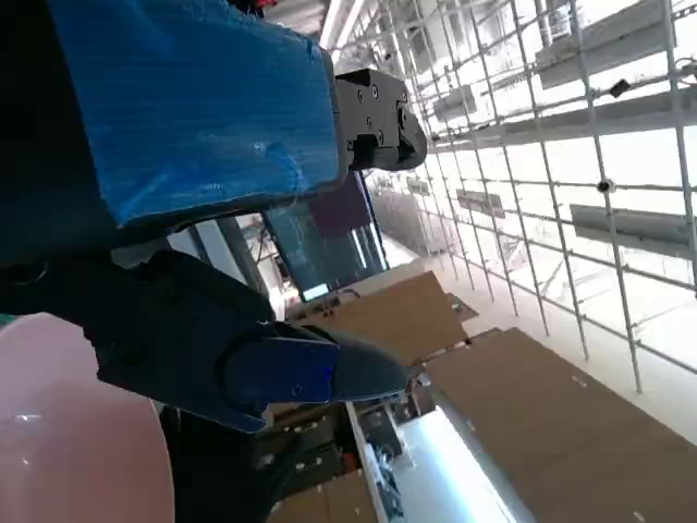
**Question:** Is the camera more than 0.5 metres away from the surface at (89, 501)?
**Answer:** no

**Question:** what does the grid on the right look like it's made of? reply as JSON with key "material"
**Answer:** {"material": "metal wire"}

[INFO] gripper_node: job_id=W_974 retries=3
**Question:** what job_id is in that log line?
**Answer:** W_974

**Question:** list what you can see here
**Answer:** A black gripper with a blue covering, a rounded pink object, a white wire grid, brown cardboard-like panels, a dark screen-like panel and some cluttered shelving.

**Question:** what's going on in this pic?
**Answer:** A tilted wrist-camera view of a dark robot gripper with blue covering on it, in a cluttered workspace beside a bright white wire grid.

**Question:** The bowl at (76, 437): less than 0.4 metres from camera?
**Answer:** yes

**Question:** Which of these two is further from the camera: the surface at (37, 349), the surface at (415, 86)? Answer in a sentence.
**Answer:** The surface at (415, 86) is more distant.

